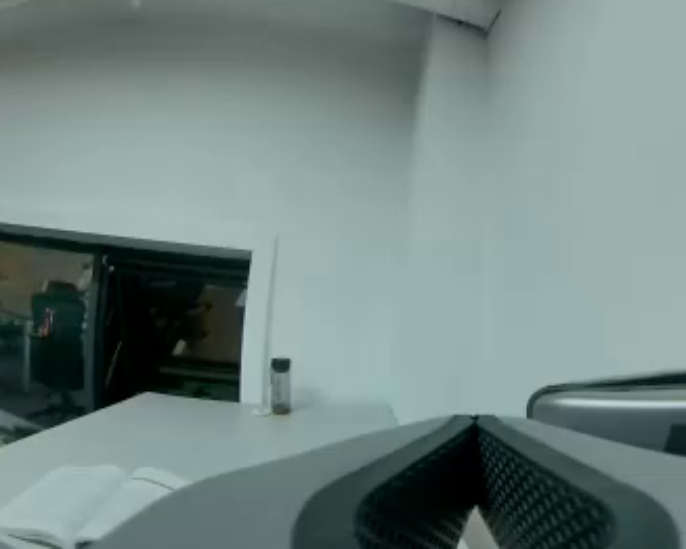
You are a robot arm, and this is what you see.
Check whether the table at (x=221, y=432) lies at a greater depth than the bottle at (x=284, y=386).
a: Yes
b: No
b
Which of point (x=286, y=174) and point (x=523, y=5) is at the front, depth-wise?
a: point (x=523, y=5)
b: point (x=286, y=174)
a
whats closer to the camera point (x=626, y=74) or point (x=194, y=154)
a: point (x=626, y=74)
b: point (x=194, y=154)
a
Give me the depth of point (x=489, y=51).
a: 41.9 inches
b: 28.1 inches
a
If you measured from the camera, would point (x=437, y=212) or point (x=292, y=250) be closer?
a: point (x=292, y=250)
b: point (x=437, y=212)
b
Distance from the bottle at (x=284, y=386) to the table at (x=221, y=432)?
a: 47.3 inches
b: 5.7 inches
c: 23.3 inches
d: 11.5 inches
d
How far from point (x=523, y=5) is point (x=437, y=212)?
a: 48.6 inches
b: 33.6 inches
b
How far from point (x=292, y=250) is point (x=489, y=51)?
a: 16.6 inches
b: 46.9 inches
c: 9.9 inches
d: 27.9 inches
b
